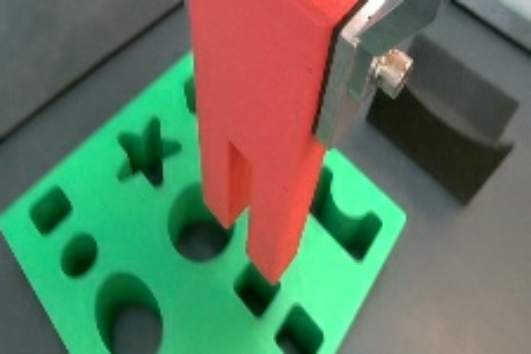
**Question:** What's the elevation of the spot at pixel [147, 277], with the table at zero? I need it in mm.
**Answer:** It's 49 mm up.

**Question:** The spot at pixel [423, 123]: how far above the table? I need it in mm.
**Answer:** It's 39 mm up.

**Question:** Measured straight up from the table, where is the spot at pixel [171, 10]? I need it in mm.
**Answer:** Its height is 0 mm.

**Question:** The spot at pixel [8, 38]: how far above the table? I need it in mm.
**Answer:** Its height is 50 mm.

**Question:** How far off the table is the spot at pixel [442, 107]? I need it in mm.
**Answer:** Its height is 0 mm.

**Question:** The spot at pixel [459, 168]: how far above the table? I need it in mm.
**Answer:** It's 27 mm up.

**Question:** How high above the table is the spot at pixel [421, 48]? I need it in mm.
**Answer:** It's 27 mm up.

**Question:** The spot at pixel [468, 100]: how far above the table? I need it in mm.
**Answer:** It's 17 mm up.

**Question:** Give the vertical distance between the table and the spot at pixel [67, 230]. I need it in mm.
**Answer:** Its height is 49 mm.

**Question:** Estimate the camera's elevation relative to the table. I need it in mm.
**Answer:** The camera is at 306 mm.

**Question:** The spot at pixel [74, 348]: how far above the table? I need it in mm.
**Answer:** It's 49 mm up.

